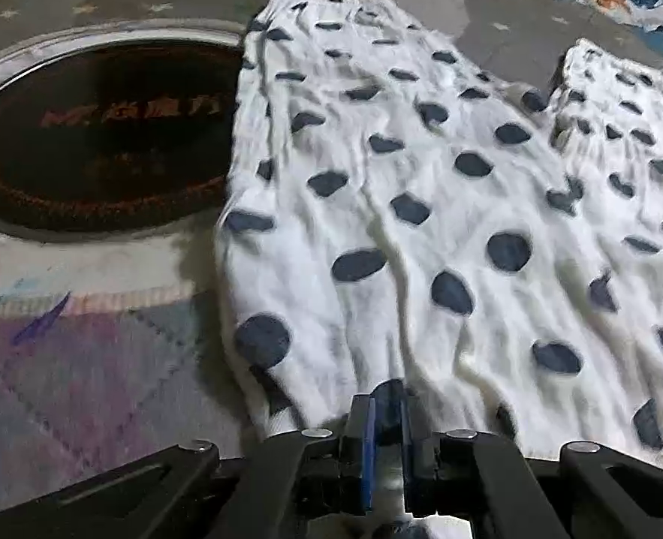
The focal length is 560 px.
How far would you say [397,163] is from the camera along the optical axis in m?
0.283

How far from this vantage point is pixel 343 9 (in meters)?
0.458

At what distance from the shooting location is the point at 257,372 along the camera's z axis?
0.592ft

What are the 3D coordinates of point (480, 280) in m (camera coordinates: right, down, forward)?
(0.060, 0.004, 0.221)

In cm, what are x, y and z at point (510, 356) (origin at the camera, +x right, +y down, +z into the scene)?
(6.4, 3.2, 19.3)

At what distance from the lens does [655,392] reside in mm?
189

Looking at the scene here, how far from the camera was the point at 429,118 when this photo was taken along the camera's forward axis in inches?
12.63

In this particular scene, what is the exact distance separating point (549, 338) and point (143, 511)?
172 mm

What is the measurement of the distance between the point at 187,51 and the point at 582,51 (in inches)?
14.48

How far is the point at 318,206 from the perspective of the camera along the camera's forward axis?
9.84 inches

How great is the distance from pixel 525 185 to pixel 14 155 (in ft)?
0.909

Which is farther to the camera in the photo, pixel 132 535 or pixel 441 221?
pixel 441 221

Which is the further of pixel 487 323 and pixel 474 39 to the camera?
pixel 474 39

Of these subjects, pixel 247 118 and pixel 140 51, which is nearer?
pixel 247 118

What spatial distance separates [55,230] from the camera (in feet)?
0.766

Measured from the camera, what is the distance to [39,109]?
30.9 centimetres

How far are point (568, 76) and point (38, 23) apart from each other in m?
0.463

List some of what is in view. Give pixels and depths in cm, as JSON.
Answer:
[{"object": "round dark hotplate inset", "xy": [91, 152], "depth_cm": 28.0}]
